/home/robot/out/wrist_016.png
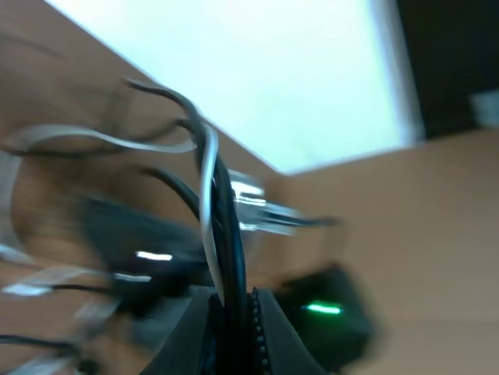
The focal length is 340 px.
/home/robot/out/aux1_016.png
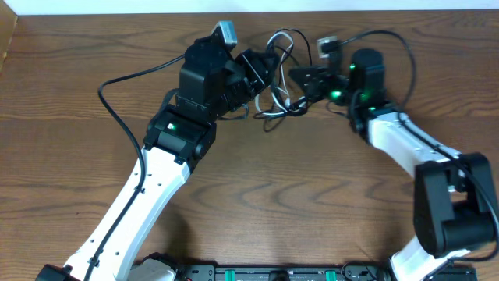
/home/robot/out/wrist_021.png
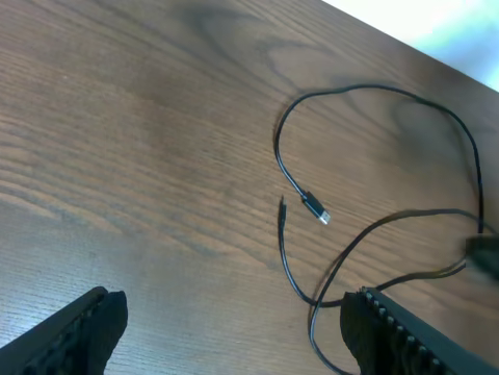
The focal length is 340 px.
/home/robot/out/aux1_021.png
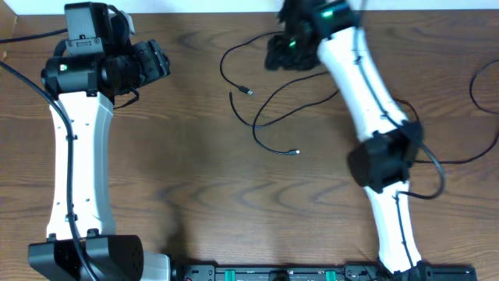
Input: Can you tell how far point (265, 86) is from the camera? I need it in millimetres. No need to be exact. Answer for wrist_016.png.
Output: About 626 mm
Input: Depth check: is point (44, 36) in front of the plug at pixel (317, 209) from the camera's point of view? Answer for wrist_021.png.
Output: Yes
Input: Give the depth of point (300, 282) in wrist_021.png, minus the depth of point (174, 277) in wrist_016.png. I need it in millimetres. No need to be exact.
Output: 171 mm
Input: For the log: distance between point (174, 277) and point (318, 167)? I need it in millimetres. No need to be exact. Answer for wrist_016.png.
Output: About 816 mm
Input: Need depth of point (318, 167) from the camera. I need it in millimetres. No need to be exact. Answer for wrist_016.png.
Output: About 995 mm
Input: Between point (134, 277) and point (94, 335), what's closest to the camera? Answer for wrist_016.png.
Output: Point (134, 277)
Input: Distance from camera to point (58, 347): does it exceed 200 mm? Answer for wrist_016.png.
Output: Yes
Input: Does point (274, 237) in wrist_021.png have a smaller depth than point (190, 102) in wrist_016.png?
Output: Yes
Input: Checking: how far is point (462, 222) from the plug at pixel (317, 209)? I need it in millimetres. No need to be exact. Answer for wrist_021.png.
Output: About 247 mm
